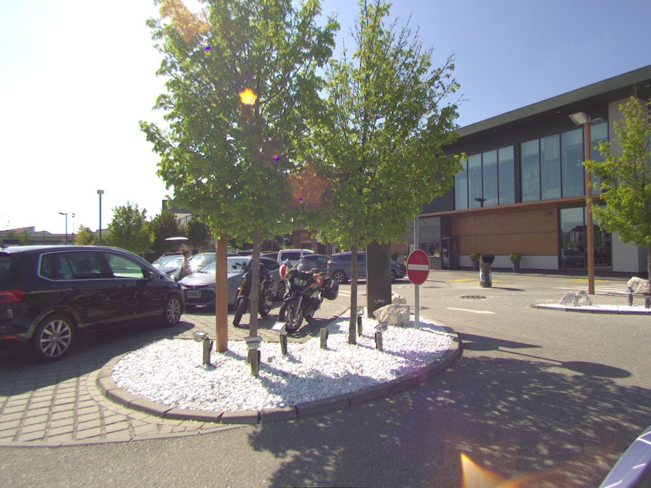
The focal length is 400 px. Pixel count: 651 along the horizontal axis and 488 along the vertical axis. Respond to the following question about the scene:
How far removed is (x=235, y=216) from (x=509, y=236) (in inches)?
981

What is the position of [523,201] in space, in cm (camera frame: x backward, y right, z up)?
(-2313, 1134, 232)

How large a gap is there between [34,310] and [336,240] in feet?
13.0

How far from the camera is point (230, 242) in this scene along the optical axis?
5.61 m

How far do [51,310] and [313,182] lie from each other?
392 centimetres

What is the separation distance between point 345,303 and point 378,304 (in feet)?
12.0

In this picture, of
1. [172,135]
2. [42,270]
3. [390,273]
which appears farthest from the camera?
[390,273]

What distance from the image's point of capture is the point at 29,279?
5234 mm

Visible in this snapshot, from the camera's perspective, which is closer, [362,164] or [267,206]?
[267,206]

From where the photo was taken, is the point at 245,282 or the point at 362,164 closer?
the point at 362,164

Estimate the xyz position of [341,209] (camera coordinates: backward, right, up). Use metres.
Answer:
(-4.97, 0.19, 0.41)

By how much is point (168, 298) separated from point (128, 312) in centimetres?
116

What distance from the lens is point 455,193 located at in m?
29.5

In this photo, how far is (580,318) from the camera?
331 inches

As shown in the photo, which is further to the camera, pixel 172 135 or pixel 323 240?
pixel 323 240

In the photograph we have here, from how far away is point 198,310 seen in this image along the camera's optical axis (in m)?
10.5

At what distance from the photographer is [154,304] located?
24.4 feet

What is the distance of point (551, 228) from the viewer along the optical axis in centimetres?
2340

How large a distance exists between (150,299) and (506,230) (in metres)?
23.6

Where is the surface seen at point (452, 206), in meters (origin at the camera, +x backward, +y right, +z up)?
(-29.60, 9.31, 2.62)

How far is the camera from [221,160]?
13.7ft

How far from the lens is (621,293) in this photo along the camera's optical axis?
13285mm

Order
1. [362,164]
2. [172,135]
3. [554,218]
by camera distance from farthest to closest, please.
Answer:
1. [554,218]
2. [362,164]
3. [172,135]
